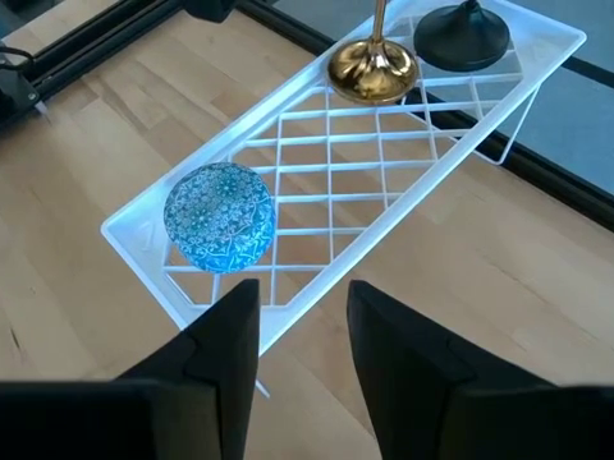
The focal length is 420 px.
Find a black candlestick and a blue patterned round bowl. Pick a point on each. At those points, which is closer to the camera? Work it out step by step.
Black candlestick: at (463, 32), depth ≈ 30.2 cm
Blue patterned round bowl: at (218, 211), depth ≈ 23.0 cm
Compare the depths: 23.0 < 30.2
Closer to the camera: blue patterned round bowl
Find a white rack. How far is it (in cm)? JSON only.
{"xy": [301, 115], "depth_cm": 31.1}
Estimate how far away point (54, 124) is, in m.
0.55
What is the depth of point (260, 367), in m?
0.37
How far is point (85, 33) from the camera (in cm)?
61.0
